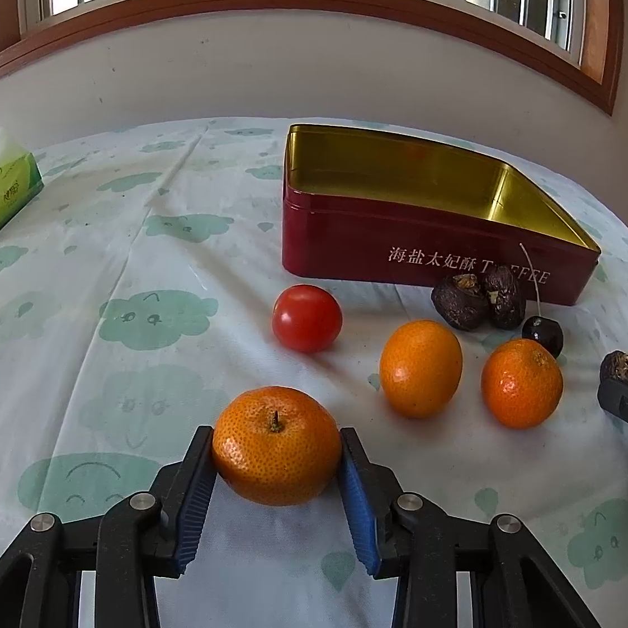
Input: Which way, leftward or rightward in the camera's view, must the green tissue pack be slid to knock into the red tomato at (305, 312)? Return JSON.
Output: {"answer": "rightward"}
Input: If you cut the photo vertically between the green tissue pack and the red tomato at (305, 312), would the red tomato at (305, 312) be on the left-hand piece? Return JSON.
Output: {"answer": "no"}
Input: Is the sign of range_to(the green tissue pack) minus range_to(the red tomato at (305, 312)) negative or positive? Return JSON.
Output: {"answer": "positive"}
